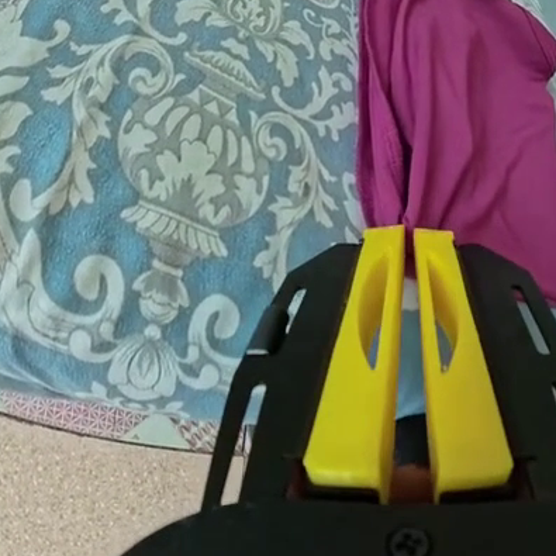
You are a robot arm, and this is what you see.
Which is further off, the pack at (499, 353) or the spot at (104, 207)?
no pack visible
What is the depth value of the magenta short sleeve shirt at (453, 109)?
30.6 cm
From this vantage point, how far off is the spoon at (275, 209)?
spoon not found
